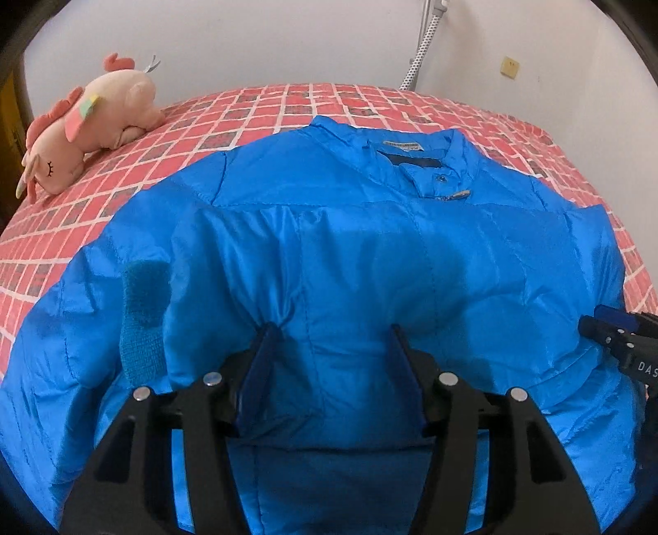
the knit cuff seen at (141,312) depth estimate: 9.4 cm
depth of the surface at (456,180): 20.3 cm
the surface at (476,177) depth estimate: 20.9 cm
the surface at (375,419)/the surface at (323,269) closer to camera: The surface at (375,419)
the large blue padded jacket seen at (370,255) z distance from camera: 12.9 cm
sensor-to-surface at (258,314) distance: 11.3 cm
